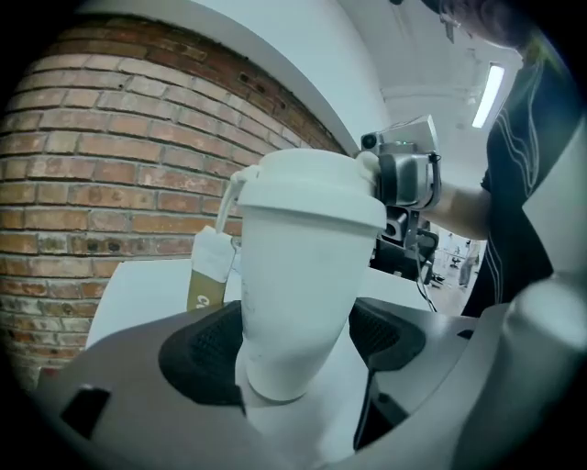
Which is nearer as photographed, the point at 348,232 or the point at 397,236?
the point at 348,232

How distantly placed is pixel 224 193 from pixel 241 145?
0.168 m

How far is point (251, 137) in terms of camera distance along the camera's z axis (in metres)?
0.403

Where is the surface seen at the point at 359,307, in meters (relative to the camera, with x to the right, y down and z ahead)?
(0.037, 0.042, 0.069)

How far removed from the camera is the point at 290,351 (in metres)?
0.063

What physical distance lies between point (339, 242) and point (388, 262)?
1269 mm

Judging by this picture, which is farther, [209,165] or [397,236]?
[209,165]

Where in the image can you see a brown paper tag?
[209,276]

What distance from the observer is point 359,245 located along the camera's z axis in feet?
0.172

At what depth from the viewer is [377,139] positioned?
125 millimetres

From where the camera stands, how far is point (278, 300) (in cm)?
5.6

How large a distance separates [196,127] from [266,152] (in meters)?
0.249

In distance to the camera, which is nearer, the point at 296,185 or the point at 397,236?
the point at 296,185

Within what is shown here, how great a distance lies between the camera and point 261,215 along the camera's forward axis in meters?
0.051

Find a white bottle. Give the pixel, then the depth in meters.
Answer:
(298, 276), 0.052 meters

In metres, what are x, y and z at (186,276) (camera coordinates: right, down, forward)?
(-0.241, 0.095, 0.256)

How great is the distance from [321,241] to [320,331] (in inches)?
1.94

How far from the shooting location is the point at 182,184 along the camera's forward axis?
291 millimetres

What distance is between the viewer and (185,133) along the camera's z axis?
0.850 ft
